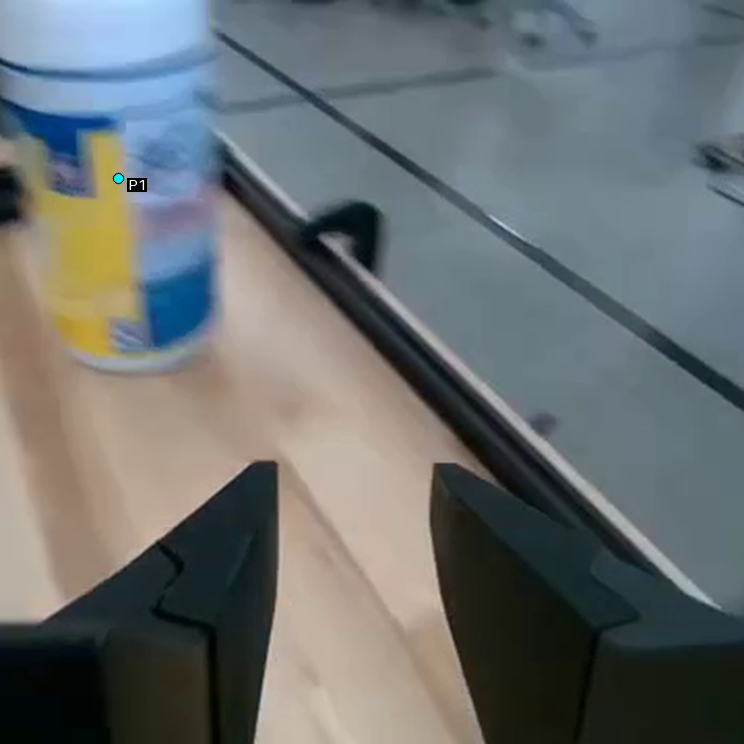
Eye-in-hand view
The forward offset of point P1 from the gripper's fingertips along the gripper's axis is 10 in.
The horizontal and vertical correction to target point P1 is 4 in to the left and 1 in up.
